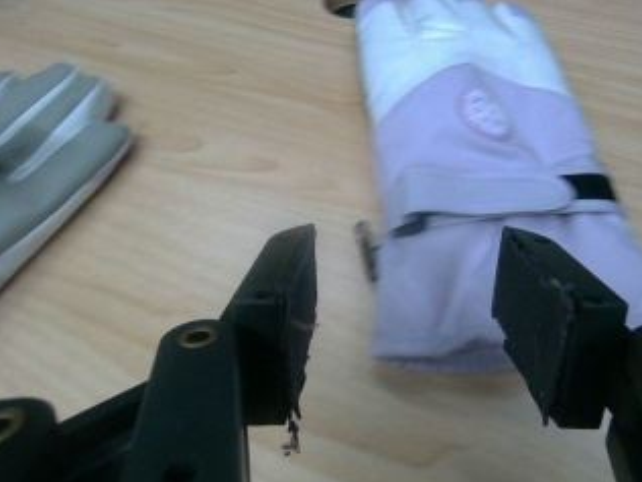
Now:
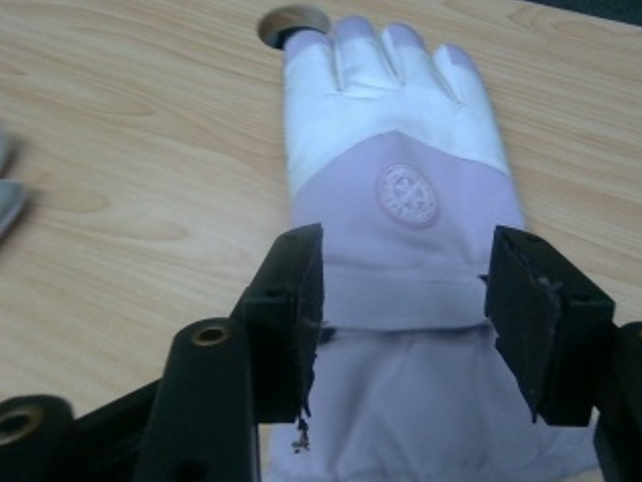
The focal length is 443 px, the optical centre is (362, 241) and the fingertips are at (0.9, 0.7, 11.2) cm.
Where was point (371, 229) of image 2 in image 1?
[454, 139]
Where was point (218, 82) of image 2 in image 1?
[291, 45]
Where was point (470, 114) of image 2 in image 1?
[533, 52]
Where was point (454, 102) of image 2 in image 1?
[517, 43]
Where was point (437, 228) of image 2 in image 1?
[513, 141]
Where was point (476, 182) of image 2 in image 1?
[543, 105]
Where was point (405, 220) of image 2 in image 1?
[484, 131]
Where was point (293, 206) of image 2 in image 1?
[379, 130]
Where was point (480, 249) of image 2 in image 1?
[553, 157]
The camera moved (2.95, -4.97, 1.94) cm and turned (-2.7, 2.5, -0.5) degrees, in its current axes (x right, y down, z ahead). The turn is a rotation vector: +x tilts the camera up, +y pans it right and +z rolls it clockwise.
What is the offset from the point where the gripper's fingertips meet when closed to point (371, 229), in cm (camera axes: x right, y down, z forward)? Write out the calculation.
In image 1: (454, 139)
Lens distortion: small
With the camera's turn undone = (454, 139) rotated by (2.7, -2.5, 0.5) degrees = (436, 118)
Disparity in y = 118 - 229 = -111 px
Pixels from centre = 118 - 241 = -123 px
Depth = (focal length · move down - pixels from centre · move ahead) / disparity = (443 · (-4.97) - (-123) · 1.94) / (-111) = (-2201.71 - (-238.62)) / (-111) = -1963.09 / (-111) = 17.7 cm
Right of the camera = (x - centre x) · depth / focal length = (371 - 362) · 17.7 / 443 = 0.4 cm
Down from the camera = (y - centre y) · depth / focal length = (229 - 241) · 17.7 / 443 = -0.5 cm
From the fingertips = (right, down, depth) - fingertips = (0.4, -0.5, 17.7) - (0.9, 0.7, 11.2) = (-0.5, -1.2, 6.5) cm
Is that point where the fingertips would close? no
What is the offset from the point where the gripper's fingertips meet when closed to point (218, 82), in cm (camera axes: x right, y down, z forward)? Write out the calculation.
In image 1: (291, 45)
Lens distortion: small
With the camera's turn undone = (291, 45) rotated by (2.7, -2.5, 0.5) degrees = (271, 17)
Disparity in y = 17 - 82 = -65 px
Pixels from centre = 17 - 241 = -224 px
Depth = (focal length · move down - pixels from centre · move ahead) / disparity = (443 · (-4.97) - (-224) · 1.94) / (-65) = (-2201.71 - (-434.56)) / (-65) = -1767.15 / (-65) = 27.2 cm
Right of the camera = (x - centre x) · depth / focal length = (218 - 362) · 27.2 / 443 = -8.8 cm
Down from the camera = (y - centre y) · depth / focal length = (82 - 241) · 27.2 / 443 = -9.8 cm
From the fingertips = (right, down, depth) - fingertips = (-8.8, -9.8, 27.2) - (0.9, 0.7, 11.2) = (-9.7, -10.5, 16.0) cm
Is that point where the fingertips would close? no
